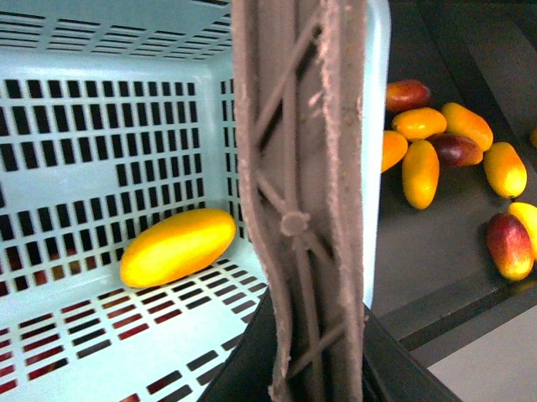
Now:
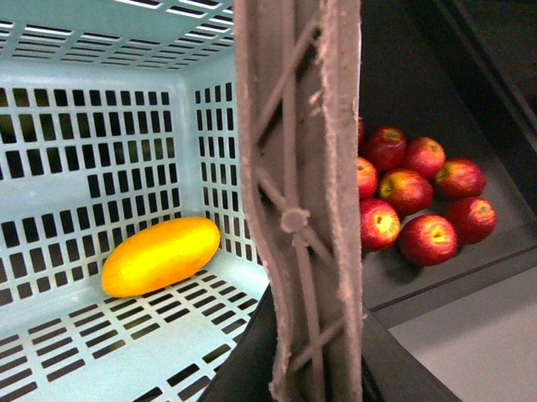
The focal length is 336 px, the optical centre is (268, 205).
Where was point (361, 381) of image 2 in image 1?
on the gripper
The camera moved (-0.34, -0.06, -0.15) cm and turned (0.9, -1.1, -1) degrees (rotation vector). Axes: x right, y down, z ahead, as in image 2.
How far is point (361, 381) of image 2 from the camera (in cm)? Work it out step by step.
In image 1: it moves with the camera, so can't triangulate
Estimated depth ≈ 6.4 cm
